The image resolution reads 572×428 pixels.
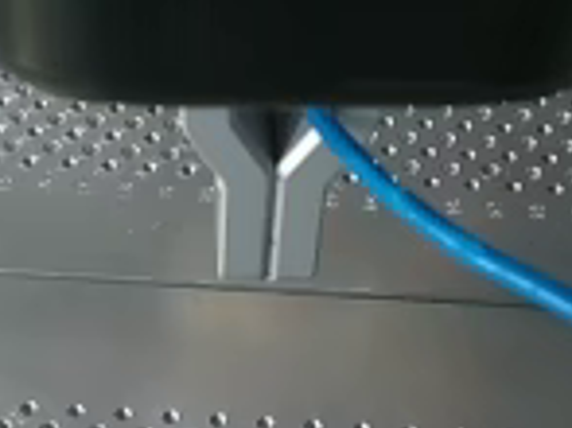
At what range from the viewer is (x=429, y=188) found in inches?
23.18

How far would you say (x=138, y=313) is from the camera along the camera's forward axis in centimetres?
52.7

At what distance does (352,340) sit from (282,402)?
4.6cm

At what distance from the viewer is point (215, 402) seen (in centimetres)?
50.1

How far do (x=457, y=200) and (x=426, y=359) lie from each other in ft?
0.31

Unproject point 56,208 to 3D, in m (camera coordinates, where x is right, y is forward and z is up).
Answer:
(-0.110, 0.561, 0.003)

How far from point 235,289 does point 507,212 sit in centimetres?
14.1

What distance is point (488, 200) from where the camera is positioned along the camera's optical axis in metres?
0.59

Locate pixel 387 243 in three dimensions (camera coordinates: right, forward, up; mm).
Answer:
(47, 565, -14)

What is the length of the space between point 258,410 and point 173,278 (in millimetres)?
78

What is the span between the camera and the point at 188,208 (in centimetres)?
56.8

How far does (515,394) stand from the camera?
0.52 m

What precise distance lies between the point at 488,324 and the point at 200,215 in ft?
0.47

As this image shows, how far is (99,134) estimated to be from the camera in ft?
1.95

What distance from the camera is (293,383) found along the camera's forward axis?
511 mm

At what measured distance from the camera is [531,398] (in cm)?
51.6

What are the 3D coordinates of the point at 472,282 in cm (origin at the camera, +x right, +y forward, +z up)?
(8.5, 55.4, -3.1)

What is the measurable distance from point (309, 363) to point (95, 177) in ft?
0.48
